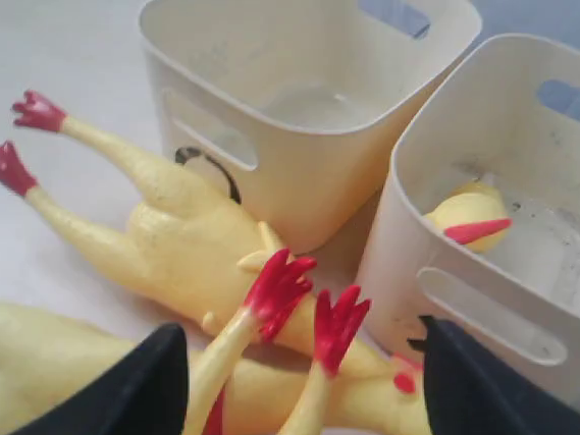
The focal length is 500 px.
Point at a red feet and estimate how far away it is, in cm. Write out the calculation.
Location: (38, 111)
Opposite edges: (36, 127), (41, 95)
Span in the image = sqrt((41 - 36)^2 + (127 - 95)^2) = 32 px
Real span ≈ 2.1 cm
Depth = focal length * real span / span in the image = 500 * 2.1 / 32 = 32.8 cm
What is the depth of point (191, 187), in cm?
31.9
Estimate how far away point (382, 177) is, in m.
0.415
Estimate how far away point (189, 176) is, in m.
0.323
